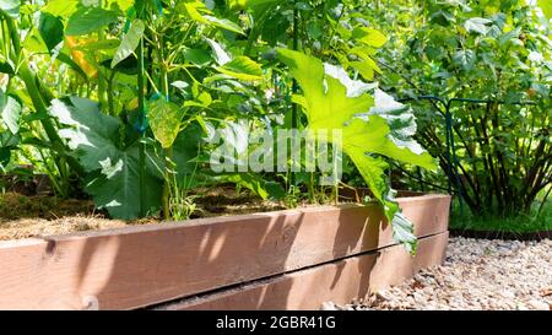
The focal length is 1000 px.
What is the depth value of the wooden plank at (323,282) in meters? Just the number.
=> 2.06
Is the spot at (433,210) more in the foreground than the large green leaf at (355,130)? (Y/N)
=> N.
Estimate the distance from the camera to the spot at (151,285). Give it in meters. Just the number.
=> 1.69
